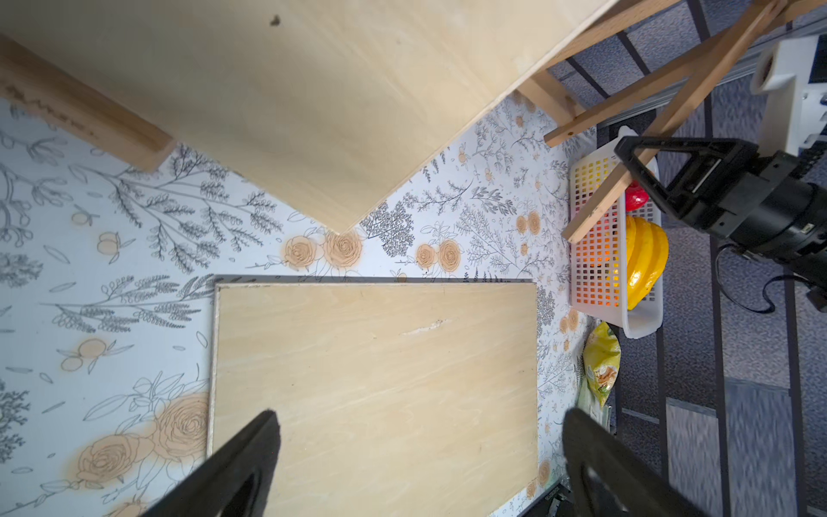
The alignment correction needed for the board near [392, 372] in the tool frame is 28 mm to the left and 158 mm down.
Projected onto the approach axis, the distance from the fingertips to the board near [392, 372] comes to 165 mm.
